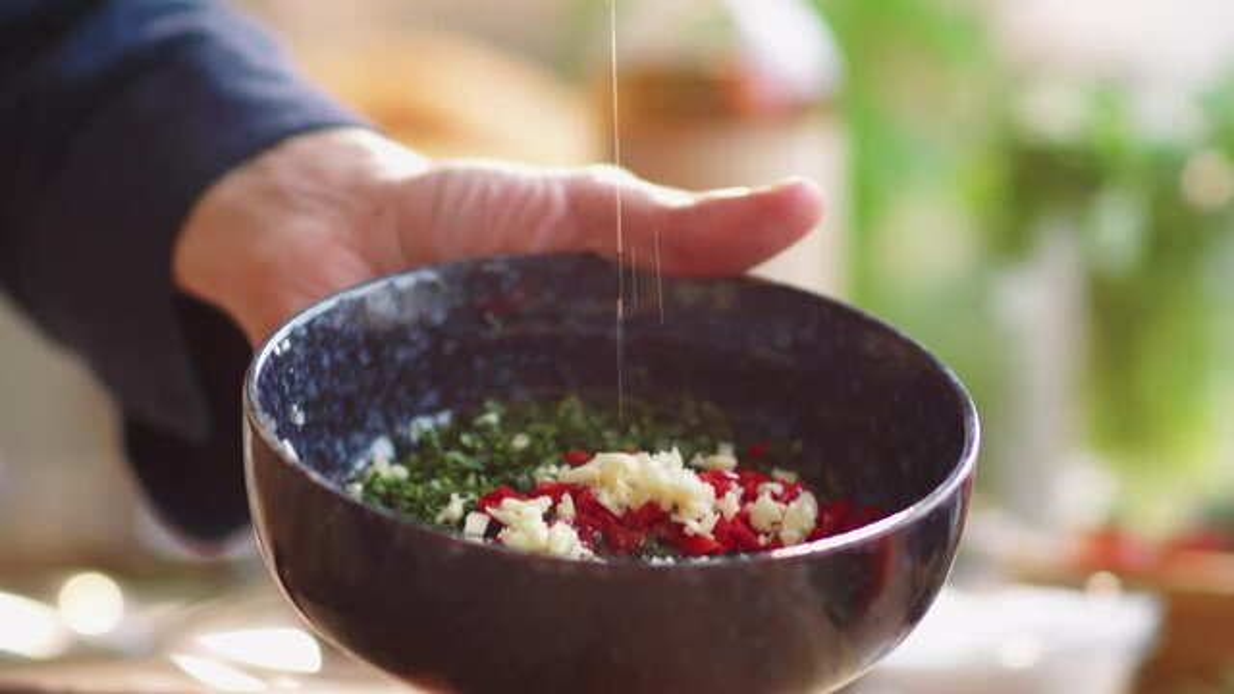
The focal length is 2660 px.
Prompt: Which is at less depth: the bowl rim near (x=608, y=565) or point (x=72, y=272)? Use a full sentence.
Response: Between the bowl rim near (x=608, y=565) and point (x=72, y=272), the one that comes first in depth is the bowl rim near (x=608, y=565).

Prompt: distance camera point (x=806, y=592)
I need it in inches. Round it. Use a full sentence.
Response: Measured from the camera, point (x=806, y=592) is 20 inches away.

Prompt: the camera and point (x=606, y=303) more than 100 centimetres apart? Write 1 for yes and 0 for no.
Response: 0

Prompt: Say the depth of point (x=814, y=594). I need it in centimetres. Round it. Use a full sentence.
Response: Point (x=814, y=594) sits 50 centimetres from the camera.

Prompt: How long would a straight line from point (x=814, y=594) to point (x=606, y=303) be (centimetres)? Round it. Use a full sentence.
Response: Going straight from point (x=814, y=594) to point (x=606, y=303) covers 14 centimetres.

